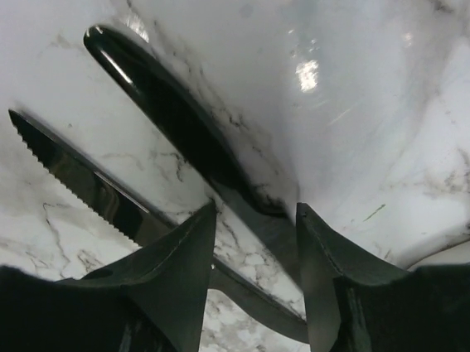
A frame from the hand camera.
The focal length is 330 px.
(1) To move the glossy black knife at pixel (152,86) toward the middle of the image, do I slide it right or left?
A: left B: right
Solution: B: right
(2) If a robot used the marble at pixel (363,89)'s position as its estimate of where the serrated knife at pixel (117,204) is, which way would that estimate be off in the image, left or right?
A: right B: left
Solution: A: right
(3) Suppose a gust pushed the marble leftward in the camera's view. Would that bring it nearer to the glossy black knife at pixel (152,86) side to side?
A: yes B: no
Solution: A: yes
